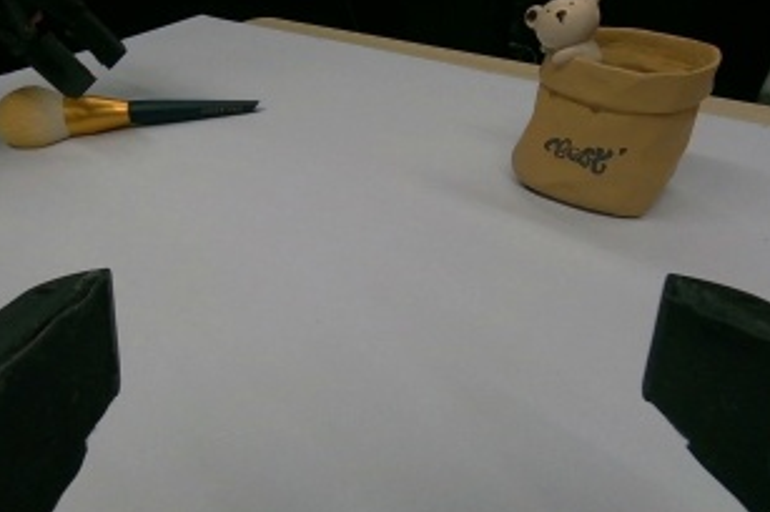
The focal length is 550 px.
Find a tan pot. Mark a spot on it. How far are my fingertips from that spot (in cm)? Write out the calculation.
Where the fingertips would meet: at (368, 277), depth ~ 11.2 cm
Tan pot: at (600, 146), depth ~ 26.5 cm
Ahead = object depth - fingertip depth = 26.5 - 11.2 = 15.3 cm
Right of the fingertips ~ 12.5 cm
Down from the fingertips ~ -5.5 cm
Total distance = sqrt(ahead**2 + right**2 + down**2) = sqrt(15.3**2 + 12.5**2 + (-5.5)**2) = 20.5 cm
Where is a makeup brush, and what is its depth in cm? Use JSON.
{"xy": [38, 116], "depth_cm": 39.0}
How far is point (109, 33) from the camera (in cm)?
42.6
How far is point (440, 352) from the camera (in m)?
0.22
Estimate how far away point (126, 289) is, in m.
0.26
